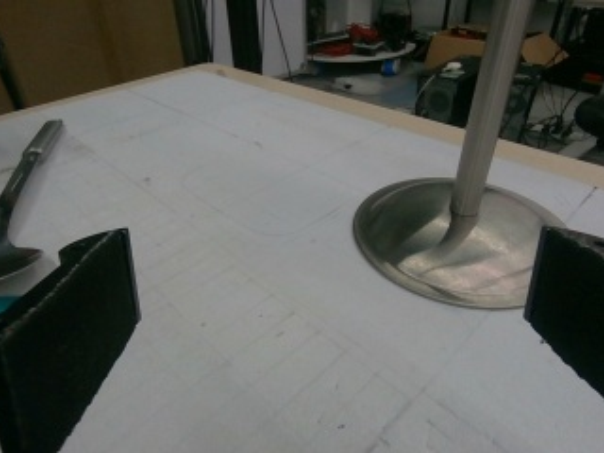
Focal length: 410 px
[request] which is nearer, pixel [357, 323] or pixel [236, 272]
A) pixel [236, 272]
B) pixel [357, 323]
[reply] B)
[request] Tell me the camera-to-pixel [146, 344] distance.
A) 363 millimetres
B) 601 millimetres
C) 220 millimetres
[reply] C)
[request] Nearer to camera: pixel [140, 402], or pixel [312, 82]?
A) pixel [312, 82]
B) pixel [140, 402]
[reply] B)
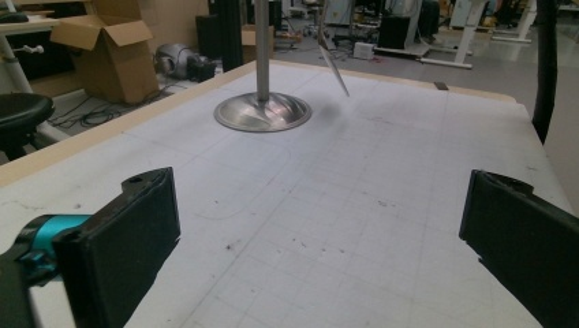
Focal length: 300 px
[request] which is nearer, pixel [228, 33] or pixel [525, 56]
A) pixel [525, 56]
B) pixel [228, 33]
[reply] B)
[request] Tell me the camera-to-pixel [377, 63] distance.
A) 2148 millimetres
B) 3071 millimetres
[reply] B)
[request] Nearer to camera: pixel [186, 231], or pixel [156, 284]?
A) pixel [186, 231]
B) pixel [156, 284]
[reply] B)
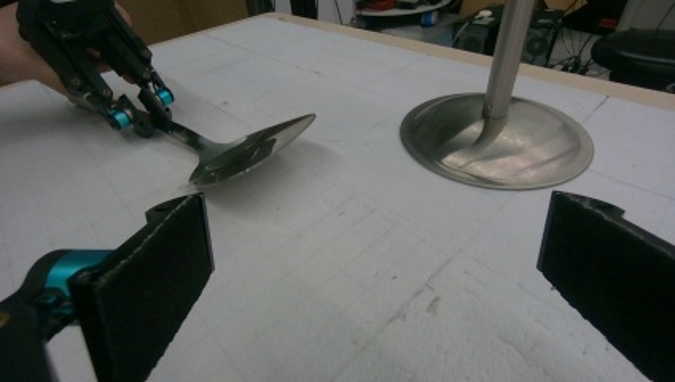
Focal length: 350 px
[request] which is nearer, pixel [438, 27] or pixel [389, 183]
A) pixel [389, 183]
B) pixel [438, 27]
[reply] A)
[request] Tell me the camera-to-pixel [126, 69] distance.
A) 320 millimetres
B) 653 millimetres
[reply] A)
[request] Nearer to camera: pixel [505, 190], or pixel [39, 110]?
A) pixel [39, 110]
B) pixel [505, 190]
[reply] B)
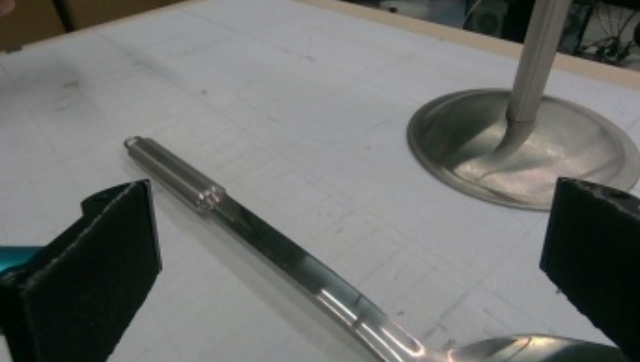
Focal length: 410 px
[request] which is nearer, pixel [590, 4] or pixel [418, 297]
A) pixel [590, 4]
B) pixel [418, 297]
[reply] B)
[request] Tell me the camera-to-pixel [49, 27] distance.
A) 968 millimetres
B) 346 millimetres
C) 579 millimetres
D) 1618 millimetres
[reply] D)
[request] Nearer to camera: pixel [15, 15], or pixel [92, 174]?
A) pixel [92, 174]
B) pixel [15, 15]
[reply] A)
